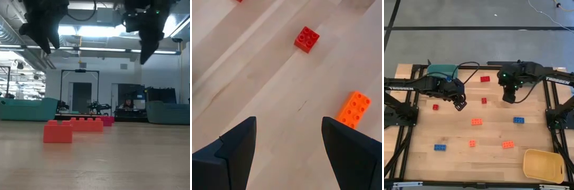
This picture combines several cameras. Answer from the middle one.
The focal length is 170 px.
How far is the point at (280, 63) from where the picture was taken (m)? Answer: 0.309 metres
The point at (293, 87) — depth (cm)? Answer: 30.6 centimetres
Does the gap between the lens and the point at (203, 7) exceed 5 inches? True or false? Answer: true
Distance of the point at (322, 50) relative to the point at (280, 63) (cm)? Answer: 8.1 centimetres
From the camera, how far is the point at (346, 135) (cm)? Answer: 8.1 centimetres
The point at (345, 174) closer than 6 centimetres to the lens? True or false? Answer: false
